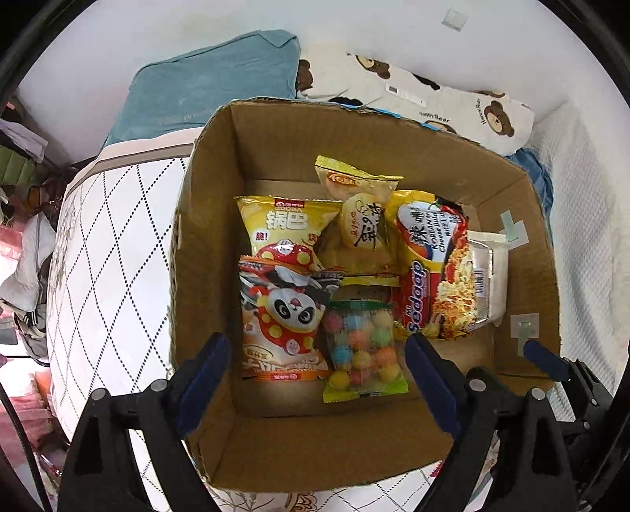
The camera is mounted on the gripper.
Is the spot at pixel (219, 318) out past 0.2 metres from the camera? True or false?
false

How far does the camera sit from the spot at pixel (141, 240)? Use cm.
Relative to the camera, the spot at pixel (141, 240) sits at a depth of 18.9 centimetres.

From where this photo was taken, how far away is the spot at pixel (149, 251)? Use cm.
The spot at pixel (149, 251) is at a depth of 18.9 centimetres.

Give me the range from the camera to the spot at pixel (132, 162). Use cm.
From the viewpoint of this photo, the spot at pixel (132, 162) is 20.0 centimetres away.

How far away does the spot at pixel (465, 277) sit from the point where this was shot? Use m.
The spot at pixel (465, 277) appears at a camera distance of 0.191 metres.

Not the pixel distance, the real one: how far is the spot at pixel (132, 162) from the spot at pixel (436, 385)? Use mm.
In the real scene, the spot at pixel (132, 162) and the spot at pixel (436, 385) are separated by 330 millimetres, point to point.

